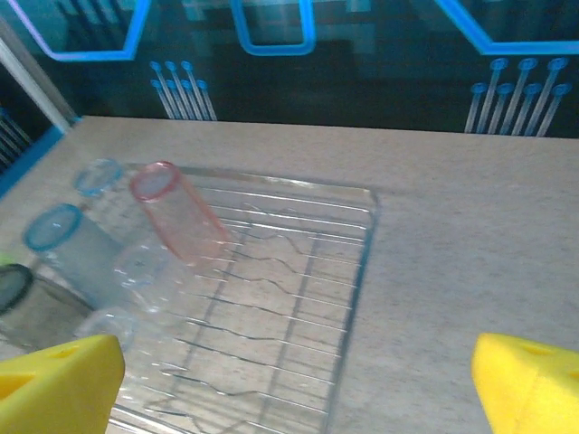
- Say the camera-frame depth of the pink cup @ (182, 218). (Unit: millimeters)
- Roughly 434 millimeters.
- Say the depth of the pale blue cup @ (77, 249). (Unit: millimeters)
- Roughly 400 millimeters.
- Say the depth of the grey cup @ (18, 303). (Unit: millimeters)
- Roughly 344 millimeters.
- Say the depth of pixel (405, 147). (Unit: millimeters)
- Roughly 616 millimeters.
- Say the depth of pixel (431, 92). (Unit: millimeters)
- Roughly 578 millimeters.
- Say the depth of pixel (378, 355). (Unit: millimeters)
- Roughly 410 millimeters.
